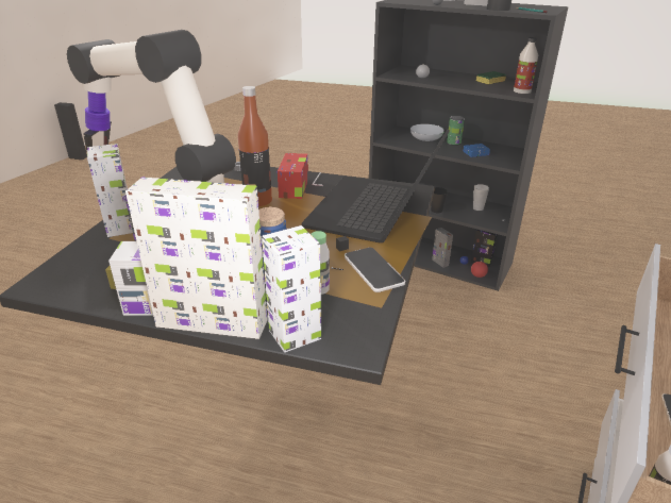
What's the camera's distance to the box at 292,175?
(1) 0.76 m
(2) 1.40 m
(2)
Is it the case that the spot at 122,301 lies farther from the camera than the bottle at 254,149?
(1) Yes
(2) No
(2)
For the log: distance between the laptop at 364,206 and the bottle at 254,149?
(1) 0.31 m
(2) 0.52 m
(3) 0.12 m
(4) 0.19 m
(1)
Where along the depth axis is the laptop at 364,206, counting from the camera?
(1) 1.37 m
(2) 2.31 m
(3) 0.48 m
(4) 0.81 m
(1)
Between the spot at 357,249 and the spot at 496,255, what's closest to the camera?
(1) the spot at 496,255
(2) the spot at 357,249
(2)
